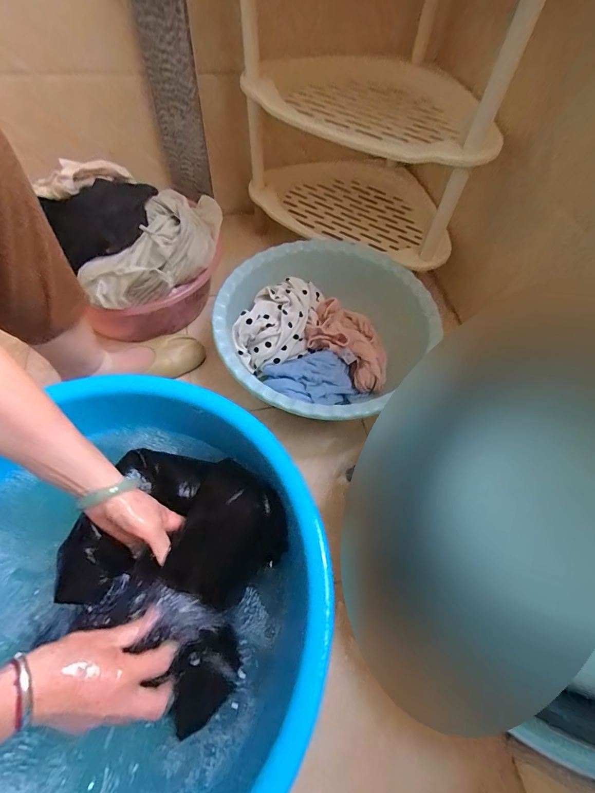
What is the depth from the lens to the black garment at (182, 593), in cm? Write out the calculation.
Edges: (279, 495), (145, 683)
Real size parallel to the image plane ≈ 27.4 cm
Size in pixels = √((279 − 145)² + (683 − 495)²) = 231 px
Focal length ≈ 360 px
Depth = focal length × real size ÷ size in pixels = 360 × 27.4 ÷ 231 = 42.7 cm
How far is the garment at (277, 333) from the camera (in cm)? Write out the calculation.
Edges: (232, 340), (324, 299)
Real size parallel to the image plane ≈ 18.7 cm
Size in pixels = √((324 − 232)² + (340 − 299)²) = 101 px
Depth = focal length × real size ÷ size in pixels = 360 × 18.7 ÷ 101 = 66.7 cm
